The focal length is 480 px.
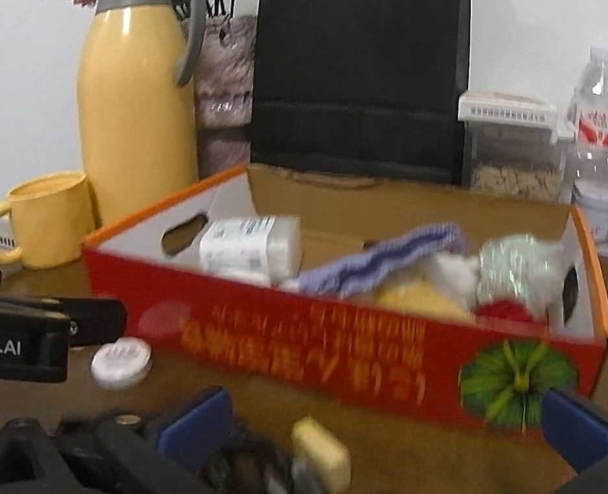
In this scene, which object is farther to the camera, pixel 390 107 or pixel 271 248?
pixel 390 107

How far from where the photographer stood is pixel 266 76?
56.8 centimetres

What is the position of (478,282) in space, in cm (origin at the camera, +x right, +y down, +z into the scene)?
(11.7, 2.4, 31.3)

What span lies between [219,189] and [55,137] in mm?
675

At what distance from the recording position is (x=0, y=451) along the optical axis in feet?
0.235

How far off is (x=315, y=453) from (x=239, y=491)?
0.038 m

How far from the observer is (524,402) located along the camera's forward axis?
0.209 meters

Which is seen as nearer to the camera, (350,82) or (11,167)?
(350,82)

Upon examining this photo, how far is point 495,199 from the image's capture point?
0.394m

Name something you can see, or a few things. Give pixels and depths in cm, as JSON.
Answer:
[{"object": "red cardboard box", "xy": [325, 351], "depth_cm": 24.7}, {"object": "yellow block", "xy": [323, 453], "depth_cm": 20.0}, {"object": "purple striped cloth", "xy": [383, 256], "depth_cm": 25.6}, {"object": "tissue pack", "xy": [253, 243], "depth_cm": 37.4}]

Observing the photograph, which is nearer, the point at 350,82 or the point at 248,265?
the point at 248,265

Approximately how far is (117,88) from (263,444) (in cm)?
39.6

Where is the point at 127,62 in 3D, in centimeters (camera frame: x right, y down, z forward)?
(-18.8, -18.8, 45.5)

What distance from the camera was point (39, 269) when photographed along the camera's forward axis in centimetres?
45.0

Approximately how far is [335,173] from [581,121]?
0.970 feet

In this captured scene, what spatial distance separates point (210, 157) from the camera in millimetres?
631

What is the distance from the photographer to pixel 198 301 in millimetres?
273

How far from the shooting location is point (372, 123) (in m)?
0.528
